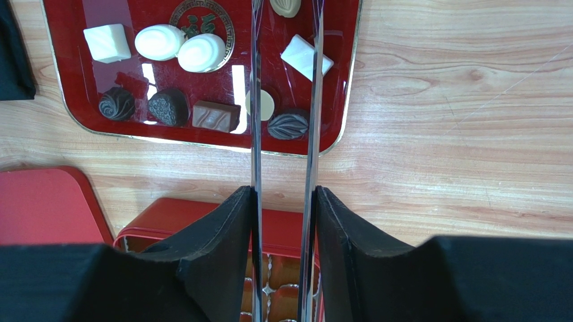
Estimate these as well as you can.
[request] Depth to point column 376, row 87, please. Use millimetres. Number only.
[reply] 224
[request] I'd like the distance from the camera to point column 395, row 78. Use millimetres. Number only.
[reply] 219
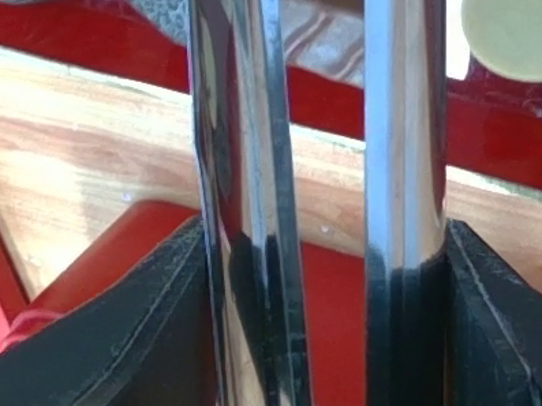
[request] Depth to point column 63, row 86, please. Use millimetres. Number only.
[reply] 263
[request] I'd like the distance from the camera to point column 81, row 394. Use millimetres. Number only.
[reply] 77
